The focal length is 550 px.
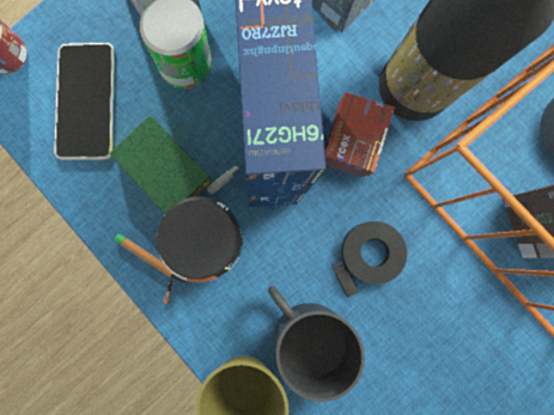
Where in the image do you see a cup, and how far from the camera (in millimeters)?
[242,408], 632 millimeters

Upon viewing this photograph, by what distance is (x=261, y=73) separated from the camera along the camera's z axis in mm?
398

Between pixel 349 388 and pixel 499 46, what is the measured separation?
0.33m

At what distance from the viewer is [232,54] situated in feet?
2.20

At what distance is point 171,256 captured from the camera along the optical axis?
1.787 ft

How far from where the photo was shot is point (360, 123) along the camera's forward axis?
62.4 centimetres

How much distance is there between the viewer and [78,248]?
151.5 centimetres

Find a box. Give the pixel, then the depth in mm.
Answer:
(278, 71), 398 mm

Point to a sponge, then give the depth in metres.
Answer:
(159,165), 0.622 metres

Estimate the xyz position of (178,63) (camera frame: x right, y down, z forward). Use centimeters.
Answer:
(-10.5, -15.4, 57.4)

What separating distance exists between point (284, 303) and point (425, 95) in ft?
0.84

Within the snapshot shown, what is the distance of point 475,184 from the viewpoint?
0.67 m

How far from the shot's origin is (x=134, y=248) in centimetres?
63.6

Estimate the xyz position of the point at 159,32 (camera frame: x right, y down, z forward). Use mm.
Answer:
(-120, -179, 545)

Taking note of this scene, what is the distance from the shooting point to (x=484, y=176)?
0.49 m
